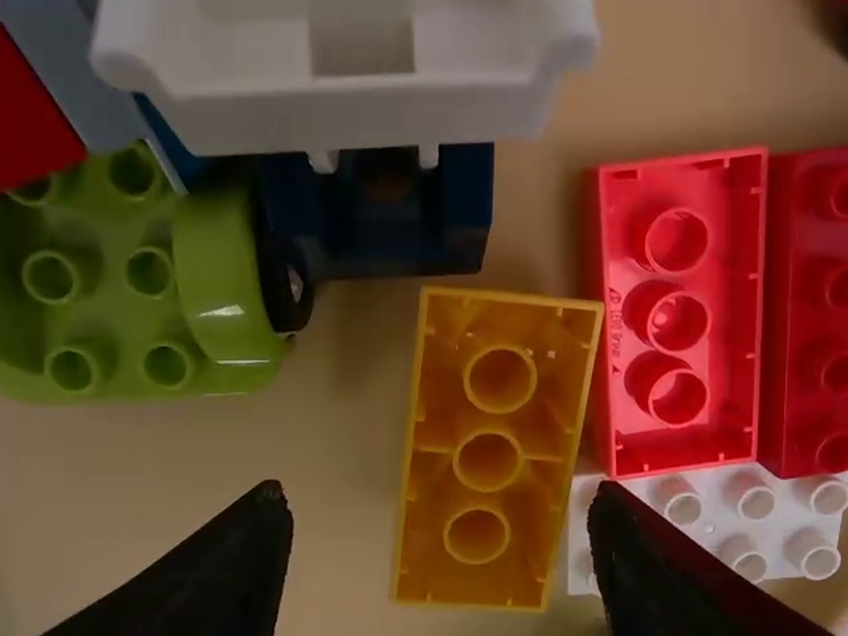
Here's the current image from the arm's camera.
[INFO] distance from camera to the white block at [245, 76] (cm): 5.0
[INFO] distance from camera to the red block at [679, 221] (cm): 10.4
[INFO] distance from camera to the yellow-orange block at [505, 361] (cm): 9.7
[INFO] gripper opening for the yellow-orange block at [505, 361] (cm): 3.1
